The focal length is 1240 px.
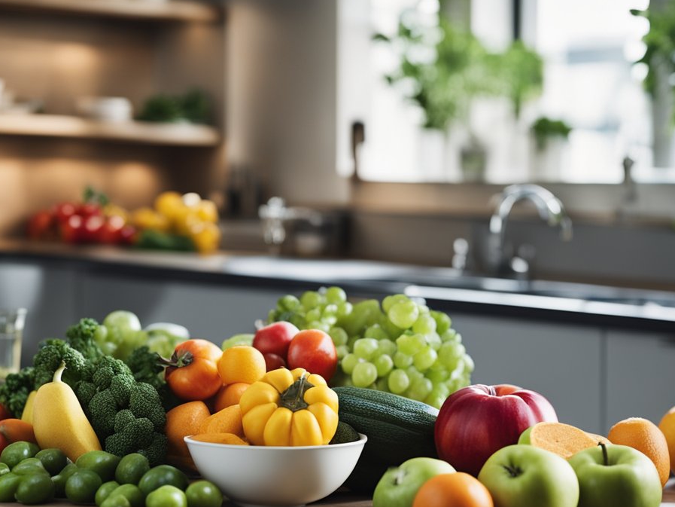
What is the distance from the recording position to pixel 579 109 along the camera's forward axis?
459 cm

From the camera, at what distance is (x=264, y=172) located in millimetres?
5596

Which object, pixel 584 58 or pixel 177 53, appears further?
pixel 177 53

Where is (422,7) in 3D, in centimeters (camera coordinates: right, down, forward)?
(34, -97, 493)

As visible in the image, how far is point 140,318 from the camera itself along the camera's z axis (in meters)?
4.54

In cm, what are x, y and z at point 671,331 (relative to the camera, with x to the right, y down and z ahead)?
(79, 18, 295)

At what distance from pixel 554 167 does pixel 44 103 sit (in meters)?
2.50

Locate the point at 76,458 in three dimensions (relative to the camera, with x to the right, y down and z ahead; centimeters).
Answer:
(-31, 24, 145)

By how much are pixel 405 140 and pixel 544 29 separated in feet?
2.64

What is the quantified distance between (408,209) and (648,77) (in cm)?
131

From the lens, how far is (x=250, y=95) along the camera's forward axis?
562 centimetres

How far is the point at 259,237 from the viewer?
5.45 m

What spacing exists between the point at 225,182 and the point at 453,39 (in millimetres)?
1531

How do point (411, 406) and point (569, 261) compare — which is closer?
point (411, 406)

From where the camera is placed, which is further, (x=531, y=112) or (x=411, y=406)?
(x=531, y=112)

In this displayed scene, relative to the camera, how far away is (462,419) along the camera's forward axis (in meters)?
1.41

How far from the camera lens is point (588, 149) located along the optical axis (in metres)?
4.54

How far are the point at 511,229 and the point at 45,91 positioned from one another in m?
2.41

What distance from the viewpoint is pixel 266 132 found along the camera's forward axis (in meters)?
5.56

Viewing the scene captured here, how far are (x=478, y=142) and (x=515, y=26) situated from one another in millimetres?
478

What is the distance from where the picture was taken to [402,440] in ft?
4.84

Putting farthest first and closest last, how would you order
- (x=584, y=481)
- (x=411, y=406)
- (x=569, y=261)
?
(x=569, y=261) → (x=411, y=406) → (x=584, y=481)

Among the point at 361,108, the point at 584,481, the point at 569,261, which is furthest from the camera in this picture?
the point at 361,108
